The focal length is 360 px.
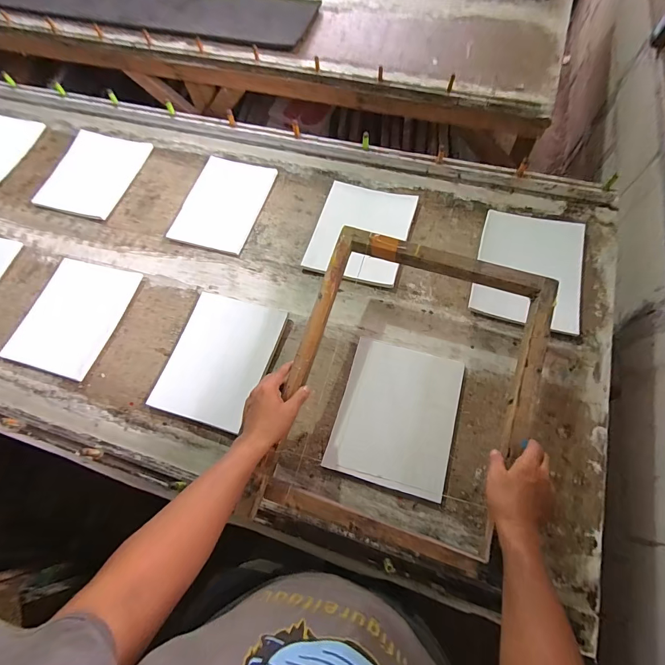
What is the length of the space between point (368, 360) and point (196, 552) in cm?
43.0

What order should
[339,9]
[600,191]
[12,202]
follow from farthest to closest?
[339,9], [12,202], [600,191]

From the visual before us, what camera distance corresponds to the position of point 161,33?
117.5 centimetres

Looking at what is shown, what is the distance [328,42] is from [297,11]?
17.5 cm

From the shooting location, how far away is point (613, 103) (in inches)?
58.44

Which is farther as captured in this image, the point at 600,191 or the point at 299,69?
the point at 299,69

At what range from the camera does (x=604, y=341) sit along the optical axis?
28.60 inches

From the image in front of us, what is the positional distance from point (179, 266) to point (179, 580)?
0.660 metres

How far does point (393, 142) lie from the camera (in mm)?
1484

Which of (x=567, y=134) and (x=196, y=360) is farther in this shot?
(x=567, y=134)

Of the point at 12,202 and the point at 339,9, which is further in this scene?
the point at 339,9

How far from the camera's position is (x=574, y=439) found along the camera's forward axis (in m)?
0.663

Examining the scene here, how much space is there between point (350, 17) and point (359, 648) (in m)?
1.616

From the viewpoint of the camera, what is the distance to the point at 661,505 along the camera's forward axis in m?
0.845

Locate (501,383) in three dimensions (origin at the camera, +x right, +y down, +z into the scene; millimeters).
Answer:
(326, 99, 702)

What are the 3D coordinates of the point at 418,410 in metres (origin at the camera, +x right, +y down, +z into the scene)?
(0.162, 0.149, 0.684)

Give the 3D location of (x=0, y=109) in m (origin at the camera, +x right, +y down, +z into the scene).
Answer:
(-0.992, -0.667, 1.086)

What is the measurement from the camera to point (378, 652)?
35.7cm

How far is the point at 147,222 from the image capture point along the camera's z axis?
2.952 ft

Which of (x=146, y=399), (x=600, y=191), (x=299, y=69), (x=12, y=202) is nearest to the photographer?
(x=146, y=399)

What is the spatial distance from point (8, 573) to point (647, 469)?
1.721m

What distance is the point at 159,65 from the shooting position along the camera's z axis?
1270 mm

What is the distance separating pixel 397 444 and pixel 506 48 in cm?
124.4
